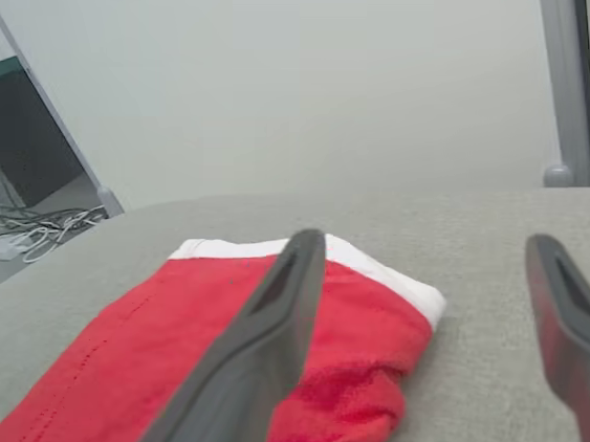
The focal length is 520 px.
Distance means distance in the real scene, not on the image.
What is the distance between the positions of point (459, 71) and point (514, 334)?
0.467 meters

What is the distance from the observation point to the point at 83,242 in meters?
0.604

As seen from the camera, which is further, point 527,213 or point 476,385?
point 527,213

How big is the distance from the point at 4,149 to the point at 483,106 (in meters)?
1.916

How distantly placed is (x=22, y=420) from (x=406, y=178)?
1.946 feet

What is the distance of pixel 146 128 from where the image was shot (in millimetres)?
1060

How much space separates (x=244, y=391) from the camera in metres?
0.076

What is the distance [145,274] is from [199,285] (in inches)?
7.68

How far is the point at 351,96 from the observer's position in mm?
733

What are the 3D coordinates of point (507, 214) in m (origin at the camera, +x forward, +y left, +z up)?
(0.328, -0.141, 0.005)

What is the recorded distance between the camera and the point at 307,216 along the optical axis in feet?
1.456

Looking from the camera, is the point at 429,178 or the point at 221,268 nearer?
the point at 221,268

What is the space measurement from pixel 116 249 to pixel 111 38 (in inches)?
22.52

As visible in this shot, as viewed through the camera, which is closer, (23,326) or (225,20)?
(23,326)

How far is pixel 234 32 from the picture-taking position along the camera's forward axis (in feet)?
2.631

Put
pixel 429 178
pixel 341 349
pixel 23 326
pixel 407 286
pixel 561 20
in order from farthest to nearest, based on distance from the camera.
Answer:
1. pixel 429 178
2. pixel 561 20
3. pixel 23 326
4. pixel 407 286
5. pixel 341 349

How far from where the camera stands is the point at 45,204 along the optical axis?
2162 mm

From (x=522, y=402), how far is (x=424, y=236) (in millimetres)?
161

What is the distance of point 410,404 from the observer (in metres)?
0.215

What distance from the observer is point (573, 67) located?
530 mm

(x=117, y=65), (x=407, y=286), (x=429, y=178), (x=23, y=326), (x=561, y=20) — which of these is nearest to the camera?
(x=407, y=286)

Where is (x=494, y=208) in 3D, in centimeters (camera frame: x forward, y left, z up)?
(34.3, -13.7, 0.9)

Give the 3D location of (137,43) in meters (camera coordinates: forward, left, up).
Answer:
(0.942, 0.252, 0.295)
